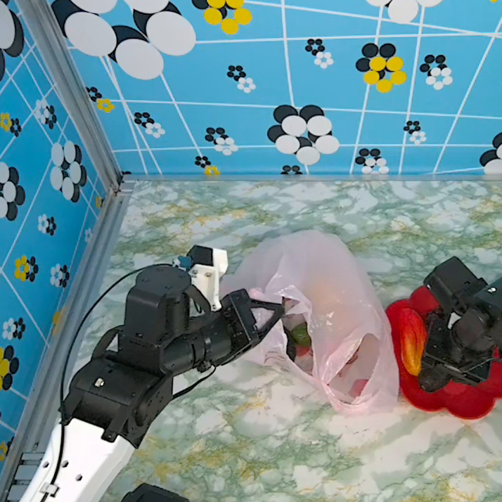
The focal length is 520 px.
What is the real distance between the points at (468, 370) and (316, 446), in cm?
28.1
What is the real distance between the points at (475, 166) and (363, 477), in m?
0.75
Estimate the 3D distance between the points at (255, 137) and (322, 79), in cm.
22.2
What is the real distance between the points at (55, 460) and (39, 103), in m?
0.75
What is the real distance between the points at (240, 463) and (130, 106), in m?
0.76
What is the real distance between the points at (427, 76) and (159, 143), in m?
0.61
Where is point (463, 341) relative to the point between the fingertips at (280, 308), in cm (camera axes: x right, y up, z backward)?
25.6, -5.0, -2.0
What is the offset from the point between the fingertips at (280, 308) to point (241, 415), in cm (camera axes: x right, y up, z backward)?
-8.3, -21.0, -17.1
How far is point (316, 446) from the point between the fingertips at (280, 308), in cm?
28.9
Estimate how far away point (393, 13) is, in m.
0.96
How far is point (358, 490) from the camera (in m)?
0.80
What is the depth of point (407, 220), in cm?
115.1
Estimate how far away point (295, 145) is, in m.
1.21
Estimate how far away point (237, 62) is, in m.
1.04
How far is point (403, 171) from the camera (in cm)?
127.3
